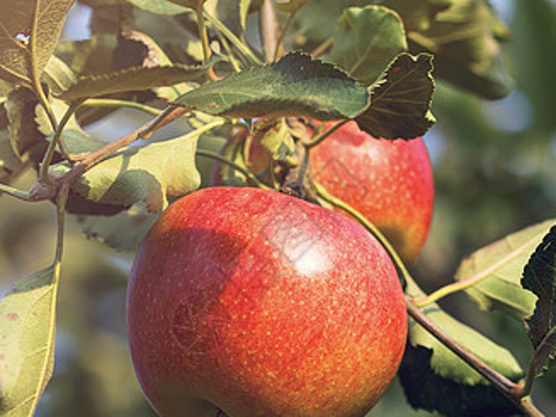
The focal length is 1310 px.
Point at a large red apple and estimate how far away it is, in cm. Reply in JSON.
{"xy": [260, 320], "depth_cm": 36.2}
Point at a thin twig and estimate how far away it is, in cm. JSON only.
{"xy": [121, 143], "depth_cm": 36.1}
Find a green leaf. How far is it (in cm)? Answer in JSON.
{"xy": [21, 359], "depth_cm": 35.2}
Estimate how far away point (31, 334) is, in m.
0.36
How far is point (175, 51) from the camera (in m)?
0.44
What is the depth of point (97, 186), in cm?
36.4
